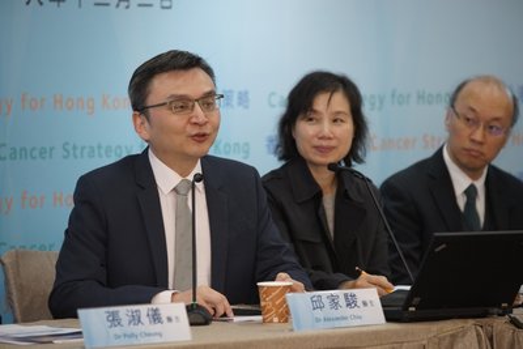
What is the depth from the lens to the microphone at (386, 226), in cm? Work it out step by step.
Opposite edges: (329, 164), (413, 281)
True span parallel to the image plane ≈ 34.1 cm
Span in pixels = sqrt((413 - 329)^2 + (281 - 164)^2) = 144 px
Focal length ≈ 2900 px
Depth = focal length * true span / span in pixels = 2900 * 34.1 / 144 = 686.7 cm
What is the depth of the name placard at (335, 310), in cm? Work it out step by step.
Opposite edges: (290, 313), (381, 305)
True span parallel to the image plane ≈ 20.0 cm
Span in pixels = sqrt((381 - 290)^2 + (313 - 305)^2) = 91 px
Depth = focal length * true span / span in pixels = 2900 * 20.0 / 91 = 637.4 cm
